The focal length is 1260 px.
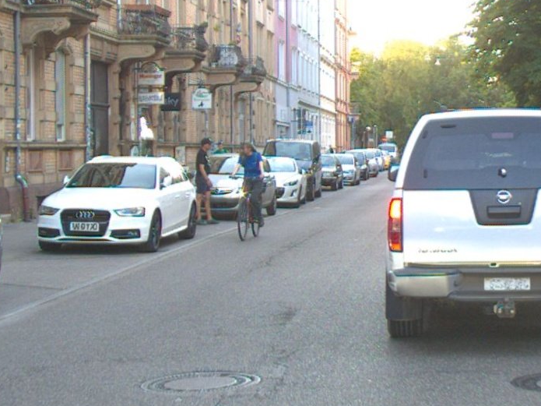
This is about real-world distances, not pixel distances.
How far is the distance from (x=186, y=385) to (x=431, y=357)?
1.89 metres

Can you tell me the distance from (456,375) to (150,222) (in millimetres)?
11939

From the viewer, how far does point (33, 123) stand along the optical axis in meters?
29.7

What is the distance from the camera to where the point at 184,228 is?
22.1 m

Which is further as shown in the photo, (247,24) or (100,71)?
(247,24)

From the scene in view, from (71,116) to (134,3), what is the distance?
7.02 m

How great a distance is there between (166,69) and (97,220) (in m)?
22.4

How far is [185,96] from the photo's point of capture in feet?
149

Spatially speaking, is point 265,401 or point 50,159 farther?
point 50,159

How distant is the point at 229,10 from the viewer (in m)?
54.1

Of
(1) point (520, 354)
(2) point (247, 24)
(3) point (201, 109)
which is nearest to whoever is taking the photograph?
(1) point (520, 354)

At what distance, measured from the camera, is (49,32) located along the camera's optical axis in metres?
28.3

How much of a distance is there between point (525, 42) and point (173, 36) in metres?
13.8

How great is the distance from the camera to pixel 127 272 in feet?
56.7

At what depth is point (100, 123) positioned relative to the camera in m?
35.0

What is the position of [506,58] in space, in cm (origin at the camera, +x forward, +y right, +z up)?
(3607, 685, 399)

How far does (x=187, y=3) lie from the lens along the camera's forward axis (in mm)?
45430

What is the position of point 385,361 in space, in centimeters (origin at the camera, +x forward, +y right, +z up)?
(928, 84, -111)

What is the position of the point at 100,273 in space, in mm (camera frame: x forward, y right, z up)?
(17197, -2216, -877)

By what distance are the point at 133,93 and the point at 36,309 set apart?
80.6 ft

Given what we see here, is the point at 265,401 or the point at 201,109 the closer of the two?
the point at 265,401

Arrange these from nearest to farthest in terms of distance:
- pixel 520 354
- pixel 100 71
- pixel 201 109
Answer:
pixel 520 354 < pixel 100 71 < pixel 201 109

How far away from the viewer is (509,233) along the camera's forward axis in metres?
8.92
